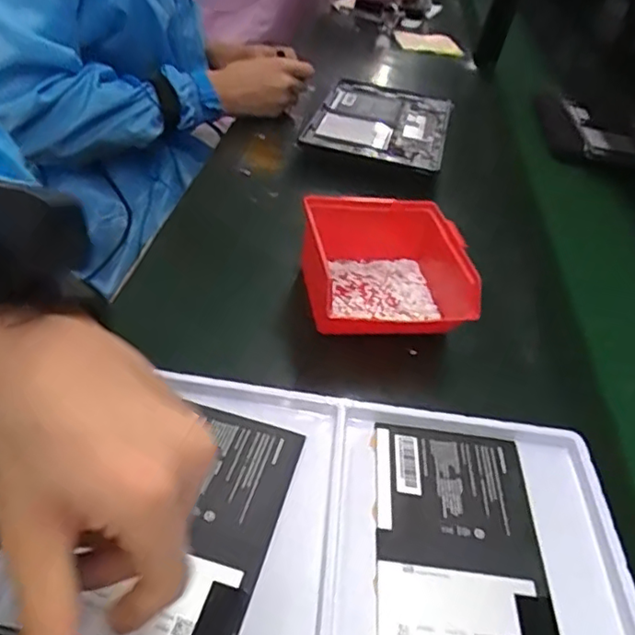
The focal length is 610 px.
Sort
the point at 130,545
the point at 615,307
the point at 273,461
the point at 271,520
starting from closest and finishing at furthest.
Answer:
the point at 130,545 < the point at 271,520 < the point at 273,461 < the point at 615,307

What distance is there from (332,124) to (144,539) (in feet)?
2.10

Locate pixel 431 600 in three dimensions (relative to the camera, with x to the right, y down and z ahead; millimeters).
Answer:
(58, 143, 308)

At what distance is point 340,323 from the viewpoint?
0.44 meters

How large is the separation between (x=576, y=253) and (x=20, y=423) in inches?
42.97

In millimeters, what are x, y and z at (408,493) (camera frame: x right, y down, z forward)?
(53, 104, 358)

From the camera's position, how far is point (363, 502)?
35.2 centimetres

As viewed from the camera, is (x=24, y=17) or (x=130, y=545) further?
(x=24, y=17)

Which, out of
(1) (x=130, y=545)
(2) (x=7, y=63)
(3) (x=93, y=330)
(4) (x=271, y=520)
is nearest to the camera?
(1) (x=130, y=545)

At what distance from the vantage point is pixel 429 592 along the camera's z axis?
1.023ft

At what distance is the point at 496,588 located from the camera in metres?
0.32

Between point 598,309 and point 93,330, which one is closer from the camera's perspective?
point 93,330

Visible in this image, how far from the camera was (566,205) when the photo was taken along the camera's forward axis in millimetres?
1004

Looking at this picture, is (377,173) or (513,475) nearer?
(513,475)

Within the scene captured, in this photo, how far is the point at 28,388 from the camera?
0.752 ft

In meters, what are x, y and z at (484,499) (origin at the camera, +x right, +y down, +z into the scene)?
(0.100, 0.108, 0.362)

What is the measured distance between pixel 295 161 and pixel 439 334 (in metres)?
0.31

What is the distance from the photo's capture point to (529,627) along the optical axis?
30.6 cm

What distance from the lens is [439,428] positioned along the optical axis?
401 millimetres

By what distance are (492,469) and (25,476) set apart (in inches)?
10.69

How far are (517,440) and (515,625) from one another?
0.407 ft

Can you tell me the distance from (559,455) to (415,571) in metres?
0.14

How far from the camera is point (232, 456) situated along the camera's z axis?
36.2cm
